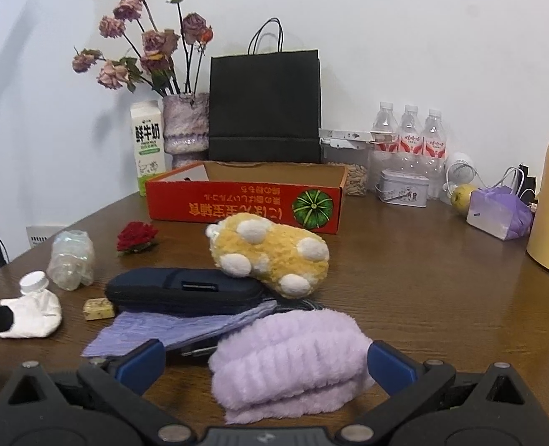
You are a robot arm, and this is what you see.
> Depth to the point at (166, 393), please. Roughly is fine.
The camera is 18 cm from the point at (166, 393).
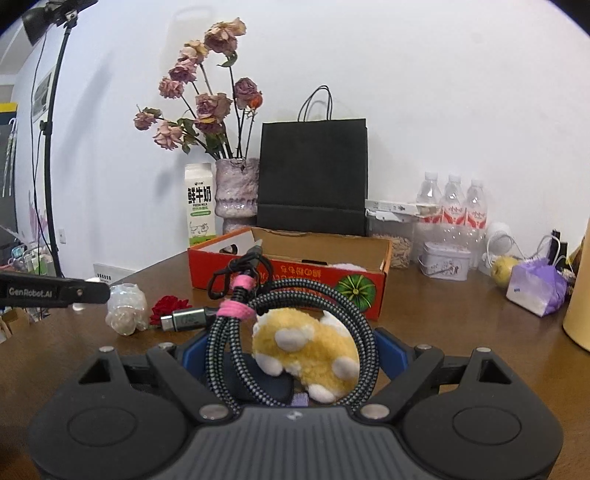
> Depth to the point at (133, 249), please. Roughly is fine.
The camera is 98 cm from the point at (133, 249).
